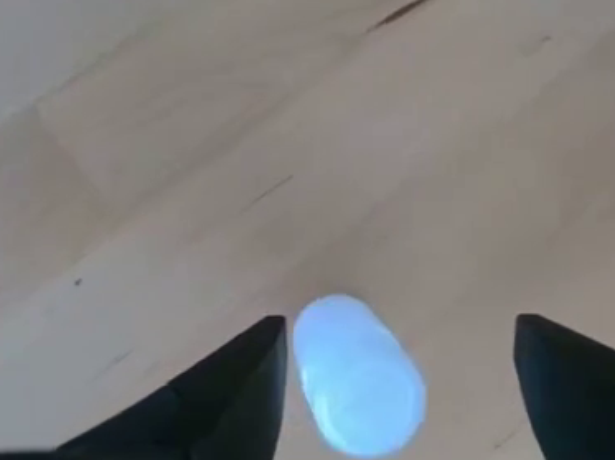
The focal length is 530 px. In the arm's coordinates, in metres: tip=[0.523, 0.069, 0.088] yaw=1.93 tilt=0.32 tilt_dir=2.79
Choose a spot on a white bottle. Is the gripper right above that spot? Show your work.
White bottle: at (363, 381)
Going straight down, the gripper lands at: (322, 277)
Gap right in the picture: about -0.001 m
Gap up in the picture: about -0.016 m
Picture right, in the arm's axes = (cos(yaw), sin(yaw)) = (cos(1.93), sin(1.93)) = (-0.352, 0.936)
Picture up, in the arm's axes = (-sin(yaw), cos(yaw)) = (-0.936, -0.352)
Move = gap right * picture right + gap up * picture up = -0.001 * (-0.352, 0.936) + (-0.016) * (-0.936, -0.352) = (0.015, 0.005) m
New position = tip + move = (0.523, 0.069) + (0.015, 0.005) = (0.538, 0.074) m
Distance to move = sqrt(0.015^2 + 0.005^2) = 0.016 m
Lined up (within 0.02 m)? 0.016 < 0.02, so yes
